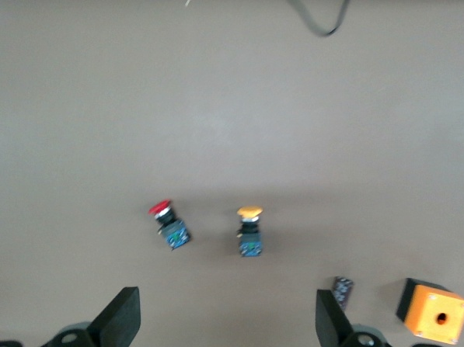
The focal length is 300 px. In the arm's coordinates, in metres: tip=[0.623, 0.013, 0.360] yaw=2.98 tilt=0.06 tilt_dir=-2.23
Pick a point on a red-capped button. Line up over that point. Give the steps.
Red-capped button: pixel (163, 205)
Going straight down, the gripper lands at: (236, 208)
Gap right in the image ≈ -0.119 m
Gap up in the image ≈ 0.011 m
Image right, in the arm's axes = (cos(yaw), sin(yaw)) = (cos(2.98), sin(2.98)) = (-0.987, 0.161)
Image up, in the arm's axes = (-sin(yaw), cos(yaw)) = (-0.161, -0.987)
Move = gap right × image right + gap up × image up = -0.119 × (-0.987, 0.161) + 0.011 × (-0.161, -0.987) = (0.116, -0.030) m
Target = tip + move = (0.623, 0.013) + (0.116, -0.030) = (0.739, -0.017) m
Length of the move = √(0.116² + (-0.030)²) = 0.120 m
Lined up before moving (within 0.02 m)? 0.120 ≥ 0.02, so no
